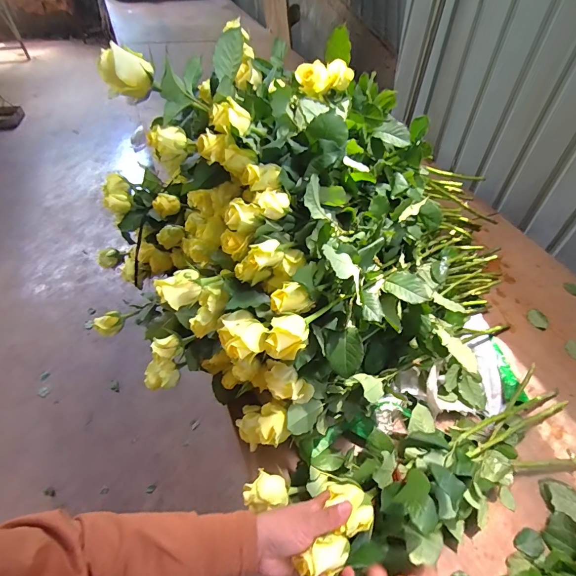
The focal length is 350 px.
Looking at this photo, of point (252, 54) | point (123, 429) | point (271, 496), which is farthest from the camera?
point (123, 429)

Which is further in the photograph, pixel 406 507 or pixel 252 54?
pixel 252 54

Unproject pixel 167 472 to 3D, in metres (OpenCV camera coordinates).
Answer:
(-0.441, 0.674, 1.292)

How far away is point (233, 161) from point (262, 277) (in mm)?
160

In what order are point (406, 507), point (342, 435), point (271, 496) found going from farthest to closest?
point (342, 435) → point (271, 496) → point (406, 507)

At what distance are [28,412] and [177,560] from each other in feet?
4.663

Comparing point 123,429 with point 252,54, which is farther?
point 123,429

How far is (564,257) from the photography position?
3.345ft

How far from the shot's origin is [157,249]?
2.370ft

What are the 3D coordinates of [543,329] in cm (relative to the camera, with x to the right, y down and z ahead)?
(55.0, 8.9, 75.9)

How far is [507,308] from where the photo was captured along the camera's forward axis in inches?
31.48

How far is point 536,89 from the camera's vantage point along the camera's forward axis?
3.165ft

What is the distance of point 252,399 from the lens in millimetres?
566

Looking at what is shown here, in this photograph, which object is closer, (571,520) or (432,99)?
(571,520)

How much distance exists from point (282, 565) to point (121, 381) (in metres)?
1.281

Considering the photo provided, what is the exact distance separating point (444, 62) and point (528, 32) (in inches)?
12.45

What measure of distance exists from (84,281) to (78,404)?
70.7 centimetres

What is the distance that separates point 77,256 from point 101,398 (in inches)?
35.08

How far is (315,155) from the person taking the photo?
48.3 cm

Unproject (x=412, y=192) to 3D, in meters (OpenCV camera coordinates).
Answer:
(0.216, -0.165, 0.609)

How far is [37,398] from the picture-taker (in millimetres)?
1419

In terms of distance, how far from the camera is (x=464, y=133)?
122.4 cm

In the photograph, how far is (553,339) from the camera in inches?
29.30
